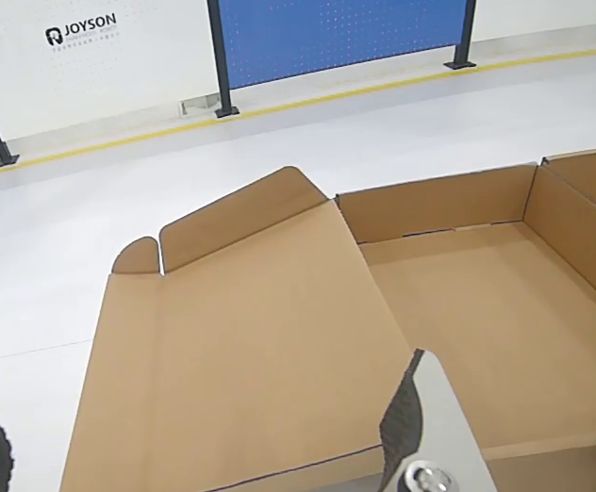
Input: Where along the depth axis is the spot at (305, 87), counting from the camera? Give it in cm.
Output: I'd say 299.1cm.
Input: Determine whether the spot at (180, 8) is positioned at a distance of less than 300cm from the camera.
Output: Yes
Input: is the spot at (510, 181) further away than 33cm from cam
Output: Yes
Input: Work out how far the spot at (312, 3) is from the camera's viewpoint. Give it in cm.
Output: Approximately 273.4cm.
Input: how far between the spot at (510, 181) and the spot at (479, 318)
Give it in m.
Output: Best guess: 0.175m.
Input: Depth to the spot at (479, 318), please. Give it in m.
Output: The depth is 0.439m.
